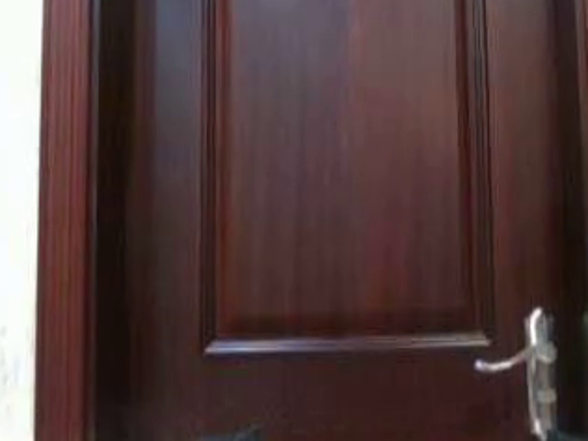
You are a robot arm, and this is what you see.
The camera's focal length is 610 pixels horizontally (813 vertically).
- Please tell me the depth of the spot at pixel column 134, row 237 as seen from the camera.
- 100 centimetres
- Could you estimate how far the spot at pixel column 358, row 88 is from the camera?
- 98 centimetres
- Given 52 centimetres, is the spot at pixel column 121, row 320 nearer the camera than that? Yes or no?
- No
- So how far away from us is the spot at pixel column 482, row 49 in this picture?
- 95 centimetres
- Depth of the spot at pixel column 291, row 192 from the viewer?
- 97 centimetres
